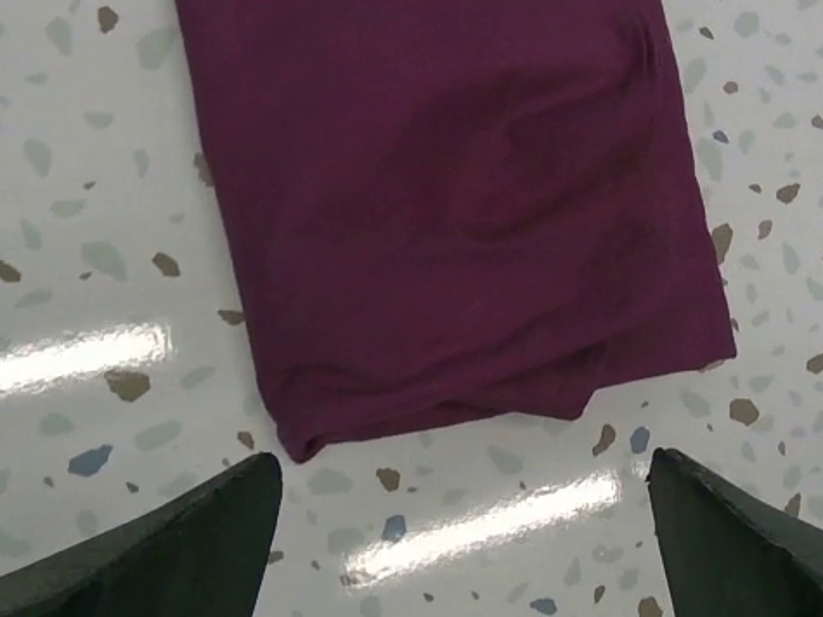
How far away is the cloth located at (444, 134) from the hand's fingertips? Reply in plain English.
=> 20.7 cm, roughly.
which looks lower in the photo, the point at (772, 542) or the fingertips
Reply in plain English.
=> In the photo, the point at (772, 542) appears lower than the fingertips.
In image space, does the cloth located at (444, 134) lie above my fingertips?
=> Yes.
